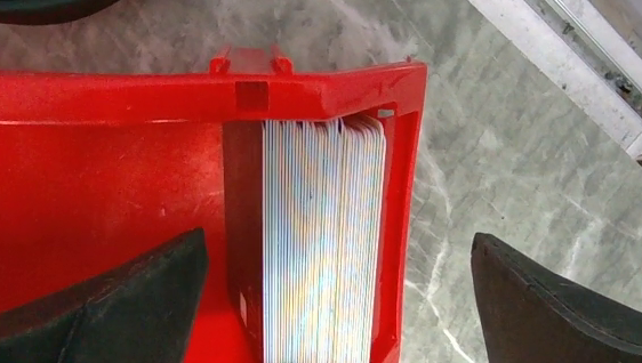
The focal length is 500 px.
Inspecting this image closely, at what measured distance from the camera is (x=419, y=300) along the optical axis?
22.7 cm

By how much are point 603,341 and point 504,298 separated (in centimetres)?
4.5

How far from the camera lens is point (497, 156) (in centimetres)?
20.8

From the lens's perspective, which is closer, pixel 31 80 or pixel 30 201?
pixel 31 80

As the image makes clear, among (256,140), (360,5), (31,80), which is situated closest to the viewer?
(31,80)

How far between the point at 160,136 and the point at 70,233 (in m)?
0.052

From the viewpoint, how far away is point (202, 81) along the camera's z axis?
0.106 metres

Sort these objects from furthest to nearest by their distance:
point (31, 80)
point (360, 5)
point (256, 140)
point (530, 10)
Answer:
point (530, 10), point (360, 5), point (256, 140), point (31, 80)

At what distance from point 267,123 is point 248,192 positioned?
31mm

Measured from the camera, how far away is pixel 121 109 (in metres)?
0.106

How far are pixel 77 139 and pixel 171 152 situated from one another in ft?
0.107

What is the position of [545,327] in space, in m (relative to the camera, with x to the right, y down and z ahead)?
(0.041, 0.027, 0.088)

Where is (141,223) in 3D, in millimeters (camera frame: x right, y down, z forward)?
(-69, 16, 196)

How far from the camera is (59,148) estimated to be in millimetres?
183

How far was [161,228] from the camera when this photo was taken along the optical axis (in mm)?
198

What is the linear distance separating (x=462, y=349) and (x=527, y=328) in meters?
0.154

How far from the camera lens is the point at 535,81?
0.654ft

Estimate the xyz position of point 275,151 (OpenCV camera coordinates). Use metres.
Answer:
(-0.012, -0.008, 0.138)

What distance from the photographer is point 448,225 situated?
0.708ft

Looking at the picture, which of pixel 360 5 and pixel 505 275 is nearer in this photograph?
pixel 505 275

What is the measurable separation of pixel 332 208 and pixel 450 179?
8.2 cm

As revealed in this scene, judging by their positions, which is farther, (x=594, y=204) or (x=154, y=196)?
(x=594, y=204)

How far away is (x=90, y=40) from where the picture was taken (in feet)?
0.567
